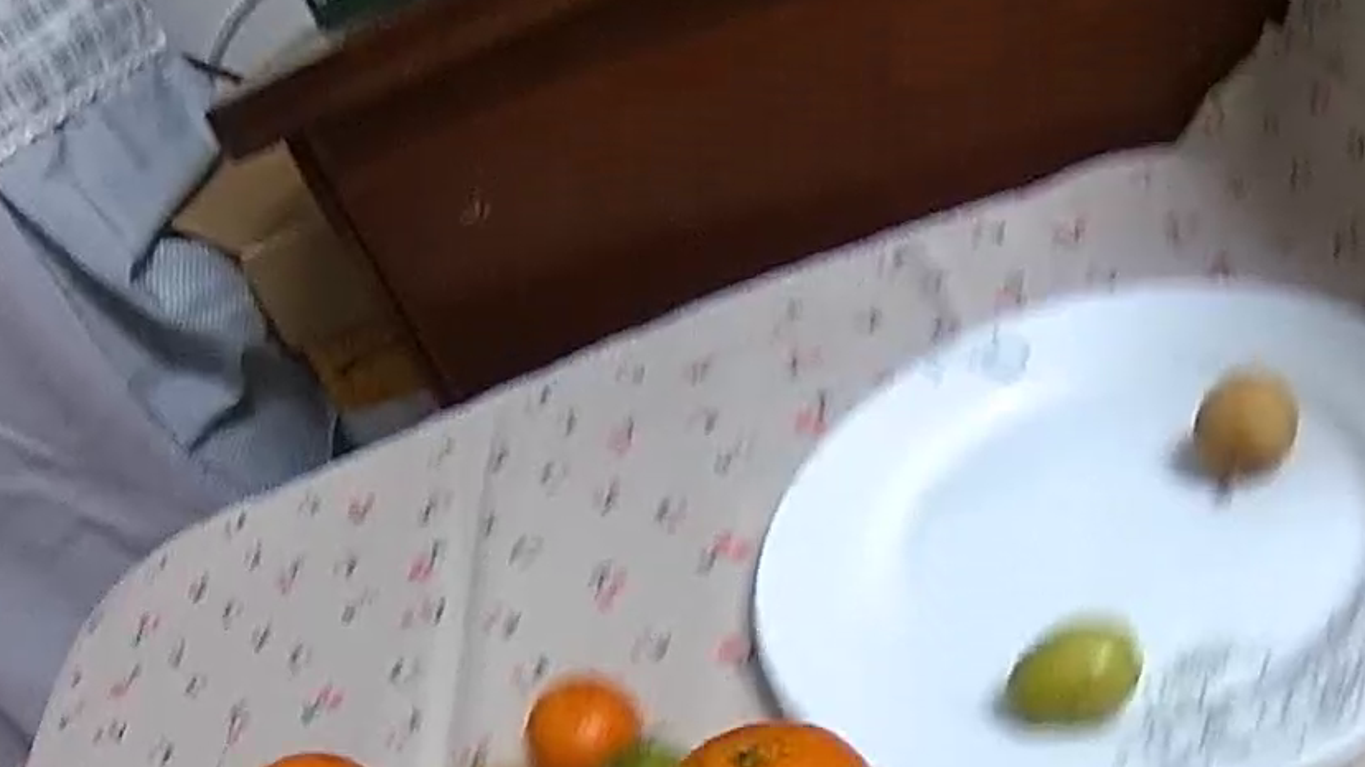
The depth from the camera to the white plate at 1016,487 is 354 millimeters.
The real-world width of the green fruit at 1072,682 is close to 30 millimeters.
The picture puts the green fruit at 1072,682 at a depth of 272 millimeters.
